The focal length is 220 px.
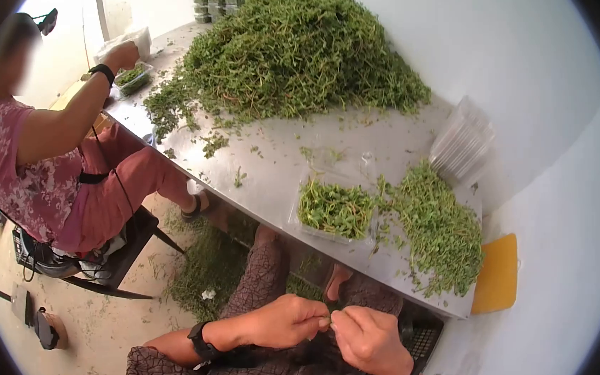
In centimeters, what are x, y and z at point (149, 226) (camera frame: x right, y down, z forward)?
(-53.1, 13.5, 62.7)

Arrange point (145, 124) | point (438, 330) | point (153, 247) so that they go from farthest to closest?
point (153, 247), point (438, 330), point (145, 124)

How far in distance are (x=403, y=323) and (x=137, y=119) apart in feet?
4.24

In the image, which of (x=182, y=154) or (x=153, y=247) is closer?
(x=182, y=154)

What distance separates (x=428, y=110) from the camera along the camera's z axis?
0.61m

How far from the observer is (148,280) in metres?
0.86

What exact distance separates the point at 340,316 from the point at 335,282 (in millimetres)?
585

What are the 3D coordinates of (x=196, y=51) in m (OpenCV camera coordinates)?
(-0.294, -0.388, 0.481)

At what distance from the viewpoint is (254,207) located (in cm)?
35.0

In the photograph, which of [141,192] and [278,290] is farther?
[141,192]

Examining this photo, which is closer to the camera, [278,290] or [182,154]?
[182,154]

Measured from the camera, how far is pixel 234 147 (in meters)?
0.40

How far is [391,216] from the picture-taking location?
383 millimetres

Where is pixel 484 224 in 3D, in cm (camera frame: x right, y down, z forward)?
(104.6, 20.7, 89.0)

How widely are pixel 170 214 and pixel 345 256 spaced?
108.1cm

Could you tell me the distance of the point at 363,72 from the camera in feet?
1.76

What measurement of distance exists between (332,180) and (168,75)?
0.58 meters

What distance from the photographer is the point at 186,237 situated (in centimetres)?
101.4

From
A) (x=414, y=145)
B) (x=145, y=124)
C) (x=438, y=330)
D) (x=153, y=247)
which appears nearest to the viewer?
(x=145, y=124)

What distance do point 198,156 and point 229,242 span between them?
636 mm

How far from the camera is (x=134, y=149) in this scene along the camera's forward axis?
0.56 metres

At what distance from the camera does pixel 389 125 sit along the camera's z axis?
51.9 cm

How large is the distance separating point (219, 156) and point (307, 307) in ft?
0.97
